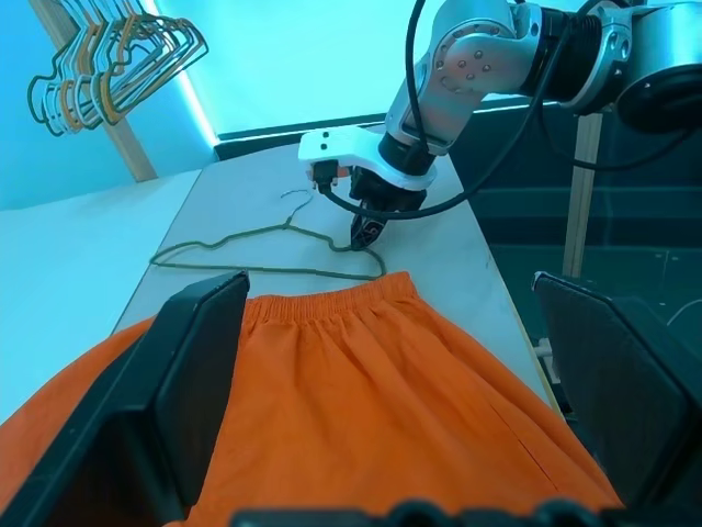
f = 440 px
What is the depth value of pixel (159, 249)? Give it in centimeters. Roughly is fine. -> 55 centimeters
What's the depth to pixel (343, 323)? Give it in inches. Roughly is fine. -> 14 inches
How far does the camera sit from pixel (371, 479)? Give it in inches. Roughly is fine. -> 10 inches
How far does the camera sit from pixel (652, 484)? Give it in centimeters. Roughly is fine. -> 7 centimeters
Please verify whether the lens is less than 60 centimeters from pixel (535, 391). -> yes
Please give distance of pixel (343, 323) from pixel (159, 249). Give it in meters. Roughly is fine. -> 0.31 meters
